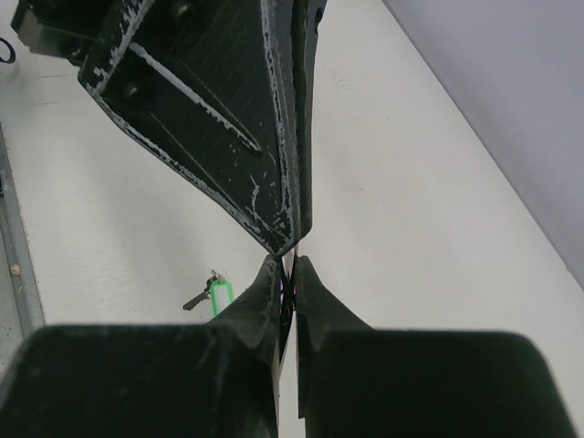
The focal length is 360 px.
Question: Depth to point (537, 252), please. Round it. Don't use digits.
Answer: Fifty-seven centimetres.

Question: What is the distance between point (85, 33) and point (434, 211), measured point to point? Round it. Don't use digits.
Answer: Fifty-one centimetres.

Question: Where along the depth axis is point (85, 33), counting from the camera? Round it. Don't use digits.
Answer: Ten centimetres.

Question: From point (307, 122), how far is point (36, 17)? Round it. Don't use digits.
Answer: Eight centimetres.

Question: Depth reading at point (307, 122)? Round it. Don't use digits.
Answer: Twelve centimetres.

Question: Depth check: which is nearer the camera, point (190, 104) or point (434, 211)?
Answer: Point (190, 104).

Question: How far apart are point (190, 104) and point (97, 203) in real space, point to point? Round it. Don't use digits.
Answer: Thirty-two centimetres.

